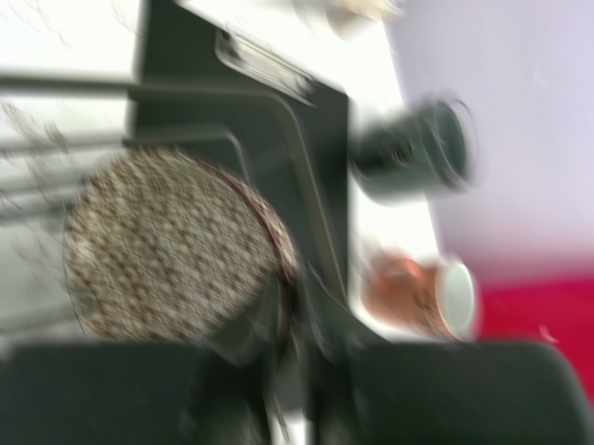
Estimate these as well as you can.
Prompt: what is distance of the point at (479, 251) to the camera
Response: Maybe 0.497 m.

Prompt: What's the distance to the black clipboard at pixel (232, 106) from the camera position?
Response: Roughly 0.291 m.

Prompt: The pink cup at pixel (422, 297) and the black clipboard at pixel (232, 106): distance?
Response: Straight line: 0.222 m.

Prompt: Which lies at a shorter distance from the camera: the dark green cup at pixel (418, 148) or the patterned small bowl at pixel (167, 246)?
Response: The patterned small bowl.

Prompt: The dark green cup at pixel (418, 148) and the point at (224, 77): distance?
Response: My estimate is 0.175 m.

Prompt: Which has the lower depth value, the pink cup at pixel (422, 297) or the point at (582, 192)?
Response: It's the pink cup at pixel (422, 297).

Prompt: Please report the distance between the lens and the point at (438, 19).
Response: Roughly 0.482 m from the viewpoint.

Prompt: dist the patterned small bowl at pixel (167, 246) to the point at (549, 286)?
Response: roughly 0.419 m

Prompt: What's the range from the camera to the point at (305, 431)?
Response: Close to 0.293 m.

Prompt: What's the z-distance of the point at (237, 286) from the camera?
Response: 0.177 m, roughly.

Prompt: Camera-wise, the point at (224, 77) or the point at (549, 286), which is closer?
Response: The point at (224, 77) is in front.

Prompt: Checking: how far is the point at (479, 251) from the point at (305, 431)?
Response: roughly 0.344 m

